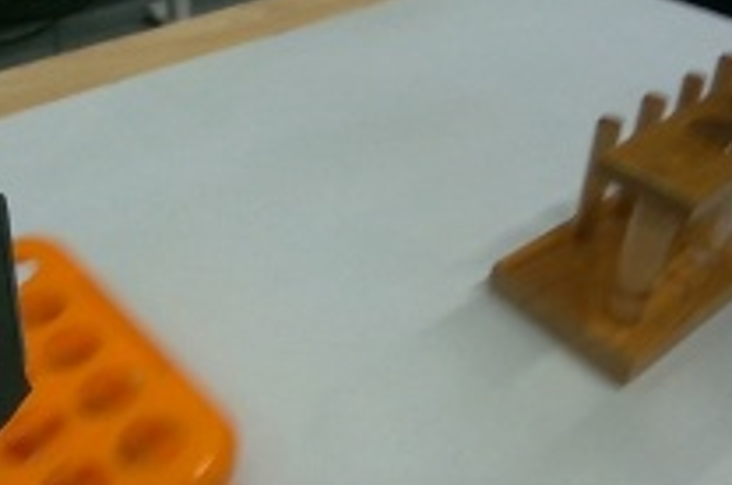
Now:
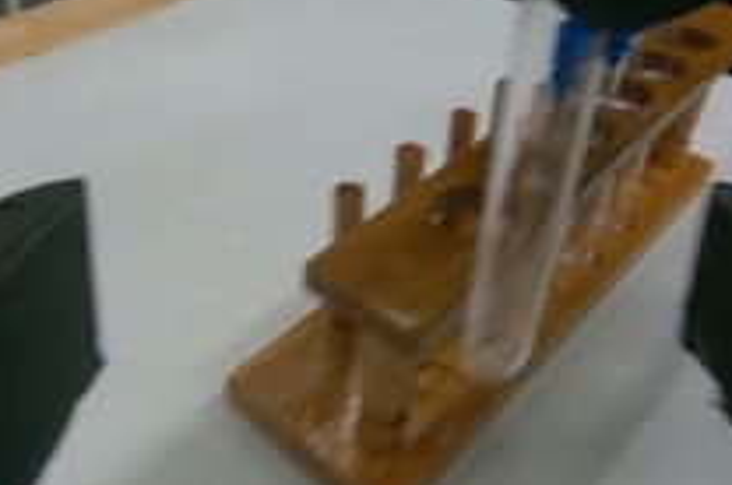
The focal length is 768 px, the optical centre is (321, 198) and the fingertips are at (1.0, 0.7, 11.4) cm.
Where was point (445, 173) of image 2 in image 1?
[689, 112]
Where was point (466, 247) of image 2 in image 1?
[719, 156]
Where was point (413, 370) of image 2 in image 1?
[668, 253]
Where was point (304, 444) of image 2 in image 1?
[556, 317]
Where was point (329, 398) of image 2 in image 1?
[578, 284]
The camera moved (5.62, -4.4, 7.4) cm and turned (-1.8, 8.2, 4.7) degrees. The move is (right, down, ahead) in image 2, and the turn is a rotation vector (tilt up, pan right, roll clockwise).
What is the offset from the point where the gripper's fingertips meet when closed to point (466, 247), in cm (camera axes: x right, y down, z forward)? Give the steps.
Same point in image 1: (719, 156)
Lens distortion: small
With the camera's turn undone = (719, 156) rotated by (1.8, -8.2, -4.7) degrees = (584, 109)
Parallax in y = 109 - 247 = -138 px
Pixels from centre = 109 - 198 = -89 px
Depth = (focal length * move down - pixels from centre * move ahead) / parallax = (768 * (-4.4) - (-89) * 7.4) / (-138) = (-3379.2 - (-658.6)) / (-138) = -2720.6 / (-138) = 19.7 cm
Right of the camera = (x - centre x) * depth / focal length = (466 - 321) * 19.7 / 768 = 3.7 cm
Down from the camera = (y - centre y) * depth / focal length = (247 - 198) * 19.7 / 768 = 1.3 cm
Offset = (right, down, depth) - fingertips = (3.7, 1.3, 19.7) - (1.0, 0.7, 11.4) = (2.7, 0.6, 8.3) cm
Between the fingers? no
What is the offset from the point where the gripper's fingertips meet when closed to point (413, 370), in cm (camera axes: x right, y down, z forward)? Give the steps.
Same point in image 1: (668, 253)
Lens distortion: small
With the camera's turn undone = (668, 253) rotated by (1.8, -8.2, -4.7) degrees = (545, 204)
Parallax in y = 204 - 370 = -166 px
Pixels from centre = 204 - 198 = 6 px
Depth = (focal length * move down - pixels from centre * move ahead) / parallax = (768 * (-4.4) - 6 * 7.4) / (-166) = (-3379.2 - 44.4) / (-166) = -3423.6 / (-166) = 20.6 cm
Right of the camera = (x - centre x) * depth / focal length = (413 - 321) * 20.6 / 768 = 2.5 cm
Down from the camera = (y - centre y) * depth / focal length = (370 - 198) * 20.6 / 768 = 4.6 cm
Offset = (right, down, depth) - fingertips = (2.5, 4.6, 20.6) - (1.0, 0.7, 11.4) = (1.5, 3.9, 9.2) cm
Between the fingers? no
